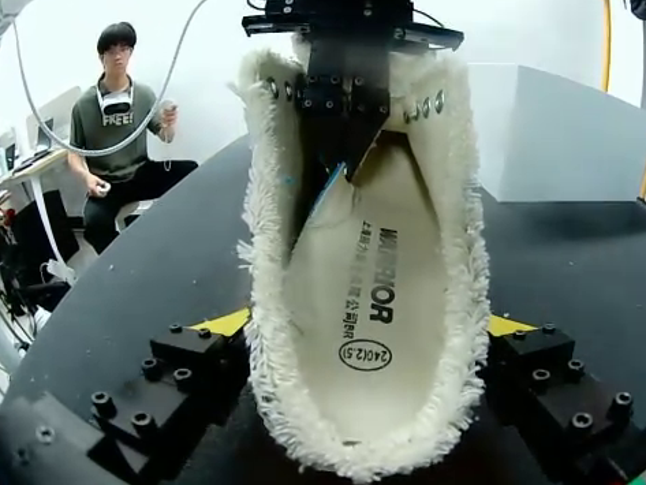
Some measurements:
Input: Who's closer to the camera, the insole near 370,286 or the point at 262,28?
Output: The insole near 370,286.
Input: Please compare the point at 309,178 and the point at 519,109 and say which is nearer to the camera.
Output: The point at 309,178.
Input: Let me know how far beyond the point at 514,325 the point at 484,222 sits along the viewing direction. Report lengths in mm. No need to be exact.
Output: Around 140mm.
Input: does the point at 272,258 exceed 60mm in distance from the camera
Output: Yes.
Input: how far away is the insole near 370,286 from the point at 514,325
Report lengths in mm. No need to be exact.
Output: Around 55mm.
